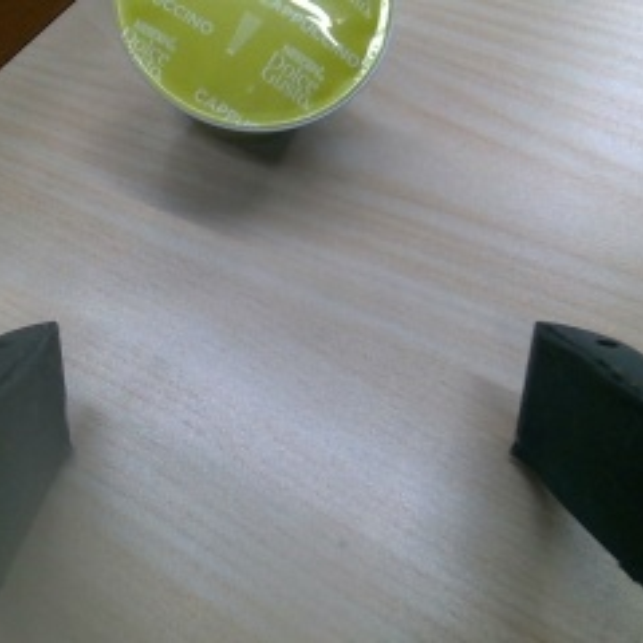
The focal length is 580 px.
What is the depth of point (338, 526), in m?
0.095
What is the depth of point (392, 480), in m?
0.099
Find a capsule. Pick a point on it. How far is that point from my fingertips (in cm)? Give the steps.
Where the fingertips would meet: pixel (285, 366), depth ≈ 11.2 cm
Capsule: pixel (250, 52), depth ≈ 10.5 cm
Ahead = object depth − fingertip depth = 10.5 − 11.2 = -0.7 cm
Right of the fingertips ≈ -0.7 cm
Down from the fingertips ≈ -5.7 cm
Total distance = √(ahead² + right² + down²) = √((-0.7)² + (-0.7)² + (-5.7)²) = 5.8 cm
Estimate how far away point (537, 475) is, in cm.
9.9
